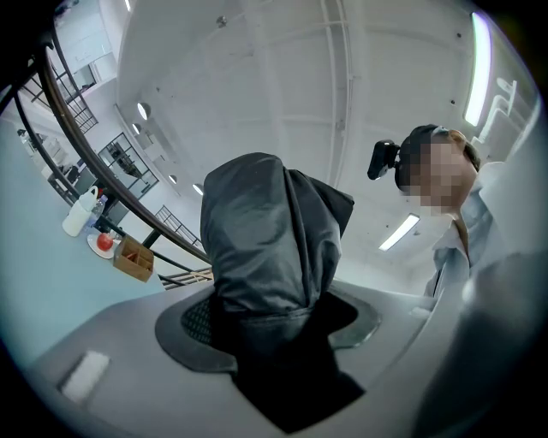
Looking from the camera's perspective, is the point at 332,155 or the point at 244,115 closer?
the point at 332,155

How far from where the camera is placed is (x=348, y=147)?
182.2 centimetres

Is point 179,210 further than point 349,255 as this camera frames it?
Yes

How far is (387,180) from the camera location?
1.777m

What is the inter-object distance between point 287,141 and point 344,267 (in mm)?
3567

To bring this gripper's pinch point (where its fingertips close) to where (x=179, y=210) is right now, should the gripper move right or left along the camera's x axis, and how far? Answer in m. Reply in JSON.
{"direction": "left", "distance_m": 4.530}

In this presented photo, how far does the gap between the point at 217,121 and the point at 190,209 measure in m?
4.193

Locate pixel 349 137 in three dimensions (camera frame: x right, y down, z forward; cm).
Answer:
(125.3, -125.6, 168.7)

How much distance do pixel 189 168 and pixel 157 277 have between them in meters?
6.433

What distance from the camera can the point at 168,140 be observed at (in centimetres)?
441.0

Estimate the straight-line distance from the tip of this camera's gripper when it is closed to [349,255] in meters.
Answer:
4.099

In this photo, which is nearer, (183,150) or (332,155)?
(332,155)

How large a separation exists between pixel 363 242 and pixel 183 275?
497.5cm

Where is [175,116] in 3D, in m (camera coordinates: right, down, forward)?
(-3.353, -3.496, 3.240)

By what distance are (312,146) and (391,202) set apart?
6.334ft

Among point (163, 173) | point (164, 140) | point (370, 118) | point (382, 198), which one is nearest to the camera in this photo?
point (370, 118)

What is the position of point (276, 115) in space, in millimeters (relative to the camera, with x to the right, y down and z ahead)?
(115, -2004, 2204)

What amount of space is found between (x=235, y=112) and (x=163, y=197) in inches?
234.98

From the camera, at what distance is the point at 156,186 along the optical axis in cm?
526.9

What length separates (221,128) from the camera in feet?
10.315

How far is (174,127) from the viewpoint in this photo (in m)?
3.684

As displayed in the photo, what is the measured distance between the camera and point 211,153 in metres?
4.224

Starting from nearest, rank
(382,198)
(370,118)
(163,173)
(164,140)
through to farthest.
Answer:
(370,118), (382,198), (164,140), (163,173)

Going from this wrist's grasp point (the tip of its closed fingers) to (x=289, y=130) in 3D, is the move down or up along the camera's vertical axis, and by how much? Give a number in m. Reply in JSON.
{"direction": "up", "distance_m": 1.790}

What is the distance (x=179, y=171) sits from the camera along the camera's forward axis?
5.465m

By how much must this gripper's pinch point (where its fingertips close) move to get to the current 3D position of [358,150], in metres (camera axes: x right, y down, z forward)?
(1.430, -1.141, 1.651)

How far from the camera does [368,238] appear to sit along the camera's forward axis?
10.126 ft
